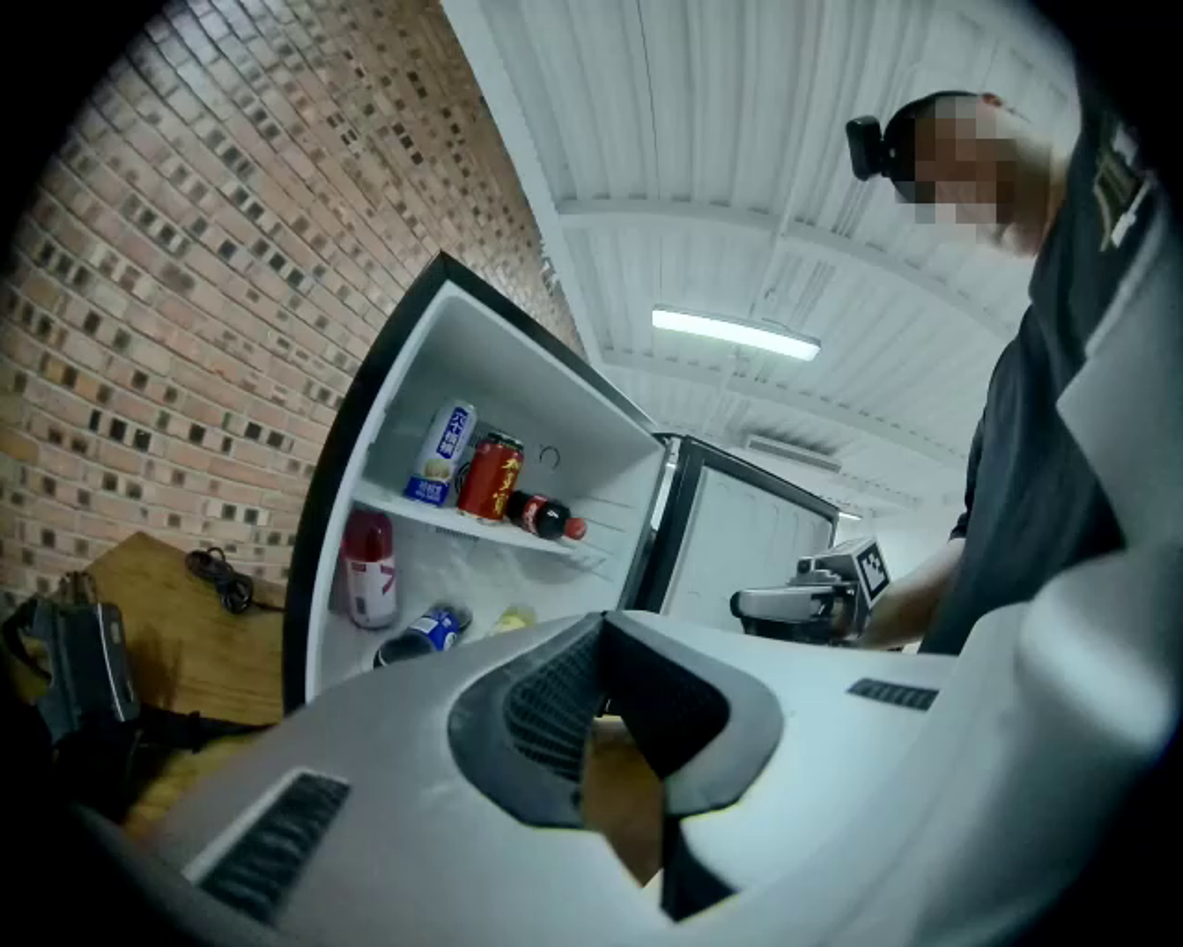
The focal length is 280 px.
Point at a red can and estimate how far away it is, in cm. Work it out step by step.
Pixel: (488, 478)
Edge pixels: (468, 468), (514, 483)
Size in the image = √((514 − 468)² + (483 − 468)²) = 48 px
Real size ≈ 6.8 cm
Depth = focal length × real size ÷ size in the image = 280 × 6.8 ÷ 48 = 39.7 cm
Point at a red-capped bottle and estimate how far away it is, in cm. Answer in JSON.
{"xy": [370, 563], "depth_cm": 29.1}
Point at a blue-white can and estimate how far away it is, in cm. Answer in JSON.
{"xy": [444, 452], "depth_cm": 32.2}
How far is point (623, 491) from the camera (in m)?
0.479
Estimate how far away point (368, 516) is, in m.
0.308
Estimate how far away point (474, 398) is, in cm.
46.0
